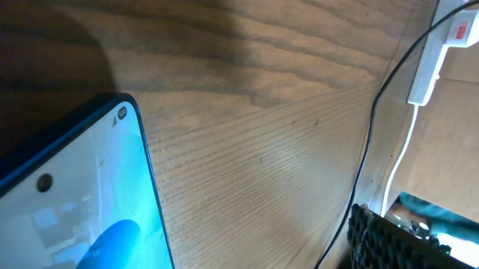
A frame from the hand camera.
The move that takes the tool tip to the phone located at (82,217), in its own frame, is 4.4 cm to the left, 2.1 cm up and 1.9 cm back.
